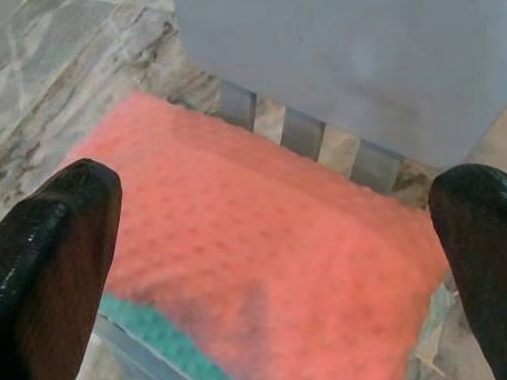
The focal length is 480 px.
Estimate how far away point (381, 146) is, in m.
0.49
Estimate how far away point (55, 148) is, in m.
1.14
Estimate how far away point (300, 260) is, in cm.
40.8
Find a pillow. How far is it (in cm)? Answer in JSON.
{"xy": [273, 248], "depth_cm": 41.6}
